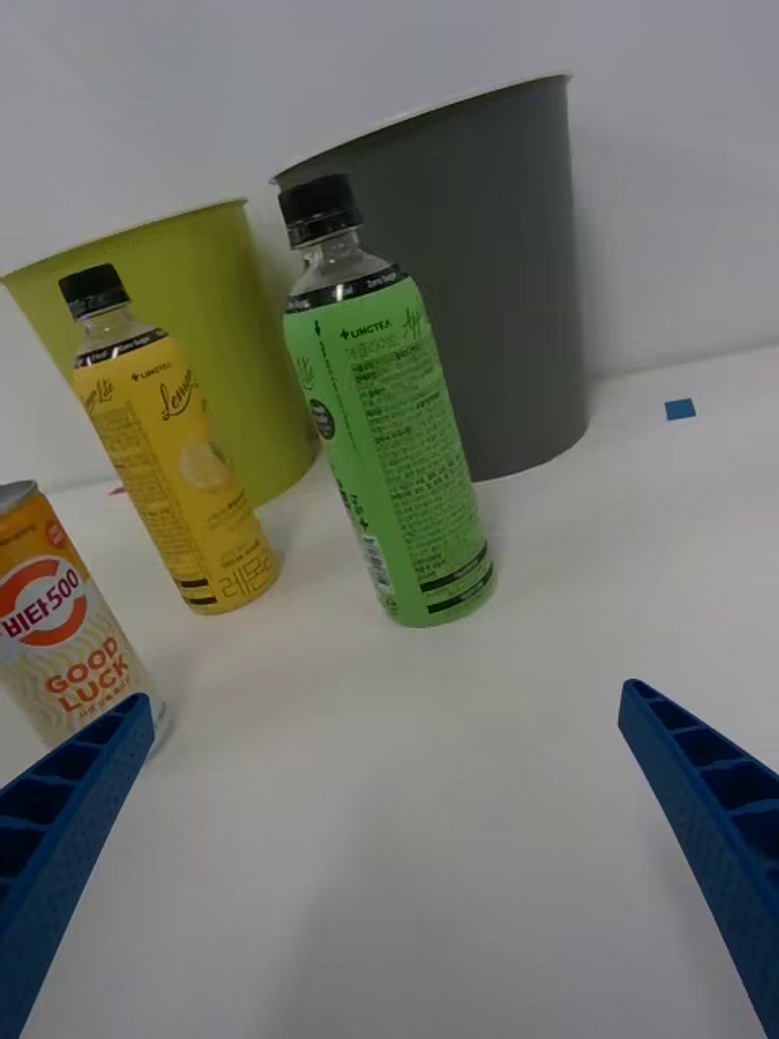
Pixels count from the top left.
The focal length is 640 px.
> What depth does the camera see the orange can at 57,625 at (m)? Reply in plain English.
The distance between the lens and the orange can at 57,625 is 0.256 metres.
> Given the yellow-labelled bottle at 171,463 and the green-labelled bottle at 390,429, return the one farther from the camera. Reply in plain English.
Ranking the yellow-labelled bottle at 171,463 and the green-labelled bottle at 390,429 by depth, the farther comes out as the yellow-labelled bottle.
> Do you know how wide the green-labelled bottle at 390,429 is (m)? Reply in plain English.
The true width of the green-labelled bottle at 390,429 is 0.060 metres.
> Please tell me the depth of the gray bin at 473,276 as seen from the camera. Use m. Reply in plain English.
The gray bin at 473,276 sits 0.385 metres from the camera.
